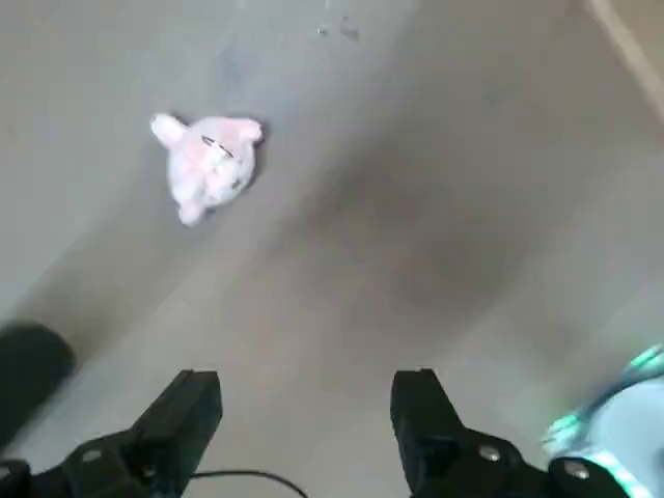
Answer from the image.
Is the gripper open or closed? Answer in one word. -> Open
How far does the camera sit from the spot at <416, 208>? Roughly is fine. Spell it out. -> Forty-three centimetres
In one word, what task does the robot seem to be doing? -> Grasping
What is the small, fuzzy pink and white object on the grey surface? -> It looks like a small stuffed animal.
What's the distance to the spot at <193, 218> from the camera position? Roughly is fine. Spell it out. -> Thirty-seven centimetres
